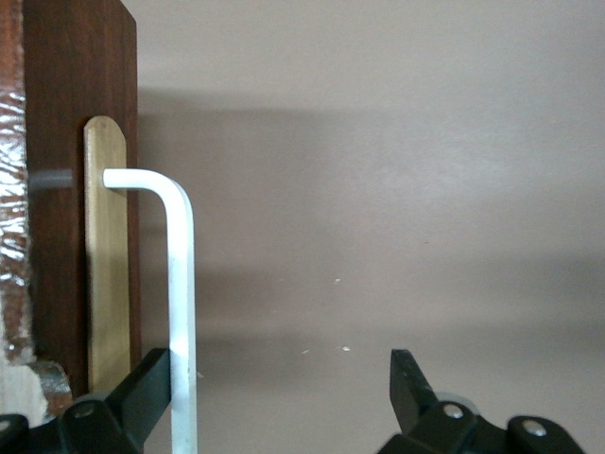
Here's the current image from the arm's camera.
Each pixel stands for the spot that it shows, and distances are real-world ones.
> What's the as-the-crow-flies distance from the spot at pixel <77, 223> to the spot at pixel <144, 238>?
~6.2 inches
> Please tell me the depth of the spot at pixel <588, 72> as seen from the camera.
~11.2 inches
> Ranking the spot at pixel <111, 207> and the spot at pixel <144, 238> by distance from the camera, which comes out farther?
the spot at pixel <144, 238>
